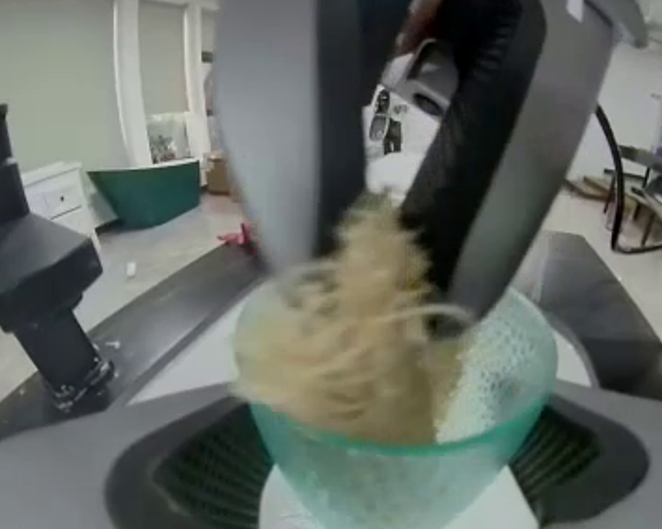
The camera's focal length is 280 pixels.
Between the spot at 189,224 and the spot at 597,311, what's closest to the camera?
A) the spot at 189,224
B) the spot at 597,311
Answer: B
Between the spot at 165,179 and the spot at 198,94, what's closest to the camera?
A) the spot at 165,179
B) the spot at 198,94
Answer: A
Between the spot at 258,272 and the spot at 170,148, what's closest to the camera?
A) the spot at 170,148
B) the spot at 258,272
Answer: B
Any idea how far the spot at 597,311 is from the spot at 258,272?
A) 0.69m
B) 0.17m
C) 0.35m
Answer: C
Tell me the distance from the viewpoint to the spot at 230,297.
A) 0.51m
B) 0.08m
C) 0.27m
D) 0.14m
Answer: C
